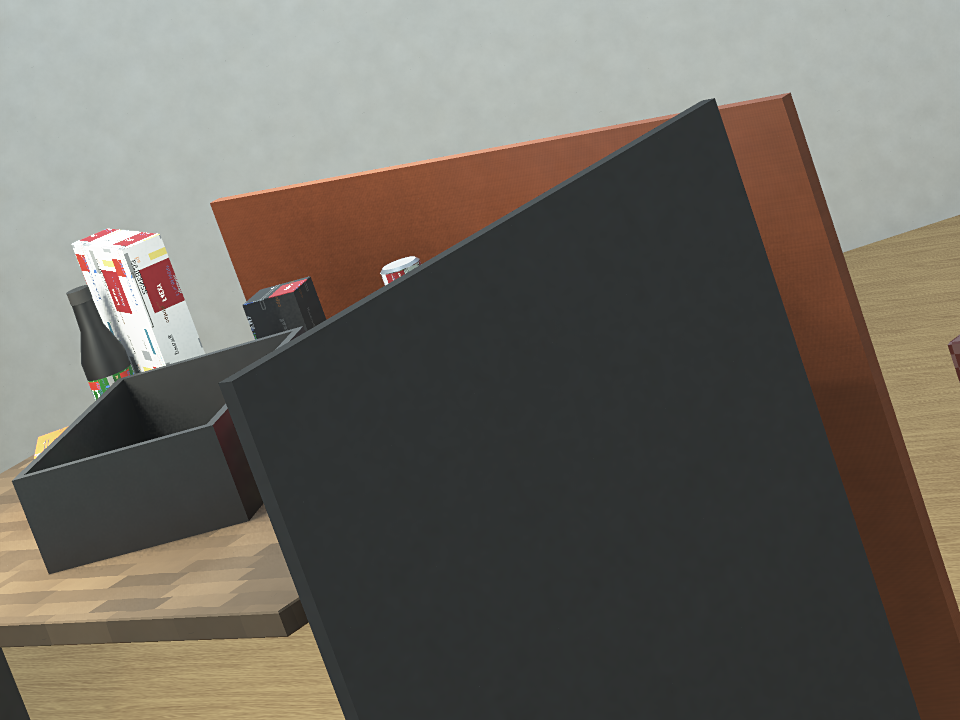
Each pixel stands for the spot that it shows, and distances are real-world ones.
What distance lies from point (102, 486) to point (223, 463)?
15.1 cm

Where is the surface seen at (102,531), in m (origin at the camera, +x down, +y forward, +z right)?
(0.198, 3.612, -0.436)

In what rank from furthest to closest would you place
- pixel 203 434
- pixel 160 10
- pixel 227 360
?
pixel 160 10
pixel 227 360
pixel 203 434

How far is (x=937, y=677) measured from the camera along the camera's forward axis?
4.061 m

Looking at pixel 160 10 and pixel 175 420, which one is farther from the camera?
pixel 160 10

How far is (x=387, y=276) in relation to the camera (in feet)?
13.054

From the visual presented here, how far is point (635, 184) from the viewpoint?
3540mm

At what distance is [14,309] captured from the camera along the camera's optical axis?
24.156ft

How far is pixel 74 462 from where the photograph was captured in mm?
3598

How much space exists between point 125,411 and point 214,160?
335.9 cm

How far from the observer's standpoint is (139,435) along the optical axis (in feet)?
12.984

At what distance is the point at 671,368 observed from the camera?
11.670ft

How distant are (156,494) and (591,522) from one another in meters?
0.515

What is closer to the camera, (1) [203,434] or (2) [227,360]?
(1) [203,434]

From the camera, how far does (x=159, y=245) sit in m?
3.946

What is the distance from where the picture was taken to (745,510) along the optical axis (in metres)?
3.630

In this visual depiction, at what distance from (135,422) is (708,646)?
837mm

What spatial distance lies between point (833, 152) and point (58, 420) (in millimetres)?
1931

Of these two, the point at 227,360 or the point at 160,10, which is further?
the point at 160,10

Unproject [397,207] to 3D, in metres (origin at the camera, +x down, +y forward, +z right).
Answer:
(-0.212, 4.343, -0.115)

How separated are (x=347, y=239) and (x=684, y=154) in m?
0.930

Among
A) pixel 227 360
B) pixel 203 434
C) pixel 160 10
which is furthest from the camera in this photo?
pixel 160 10

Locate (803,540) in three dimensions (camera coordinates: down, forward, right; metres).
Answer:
(0.214, 3.703, 0.383)
